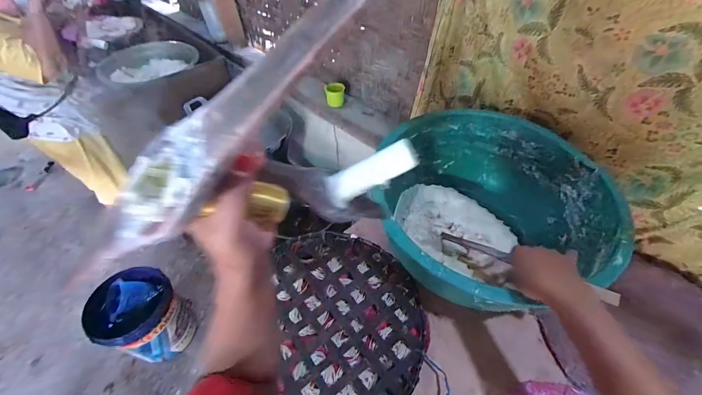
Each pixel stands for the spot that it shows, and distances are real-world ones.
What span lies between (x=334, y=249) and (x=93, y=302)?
117.8cm

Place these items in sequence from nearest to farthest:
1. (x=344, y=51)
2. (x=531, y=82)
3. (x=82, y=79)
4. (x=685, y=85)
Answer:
(x=685, y=85), (x=531, y=82), (x=344, y=51), (x=82, y=79)

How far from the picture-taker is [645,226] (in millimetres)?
654

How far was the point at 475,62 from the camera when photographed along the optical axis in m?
0.74

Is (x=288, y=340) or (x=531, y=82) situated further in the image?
(x=531, y=82)

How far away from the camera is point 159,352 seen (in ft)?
4.48

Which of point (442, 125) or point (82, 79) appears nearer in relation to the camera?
point (442, 125)

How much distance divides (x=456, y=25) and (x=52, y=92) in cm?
160.5

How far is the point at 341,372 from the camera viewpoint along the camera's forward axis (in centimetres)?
54.0

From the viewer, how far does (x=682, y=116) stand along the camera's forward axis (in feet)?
1.72

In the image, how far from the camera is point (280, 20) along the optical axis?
4.726ft

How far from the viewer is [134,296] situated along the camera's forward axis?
131.7cm

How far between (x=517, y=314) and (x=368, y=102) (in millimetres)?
917

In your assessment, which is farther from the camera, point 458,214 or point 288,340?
point 458,214

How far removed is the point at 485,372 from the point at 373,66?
3.271 feet

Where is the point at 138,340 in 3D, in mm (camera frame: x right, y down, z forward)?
(-835, 561, 1232)

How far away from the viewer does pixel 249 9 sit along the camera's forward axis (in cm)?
156.6

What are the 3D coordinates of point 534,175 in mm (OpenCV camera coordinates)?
(429, -52, 725)

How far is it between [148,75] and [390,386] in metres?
1.95

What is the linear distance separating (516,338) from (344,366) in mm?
345

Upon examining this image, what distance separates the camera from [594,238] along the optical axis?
0.59 m

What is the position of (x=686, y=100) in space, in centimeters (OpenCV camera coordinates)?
(54.7, -15.8, 50.7)

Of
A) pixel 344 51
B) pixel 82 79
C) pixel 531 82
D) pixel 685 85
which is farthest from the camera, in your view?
pixel 82 79
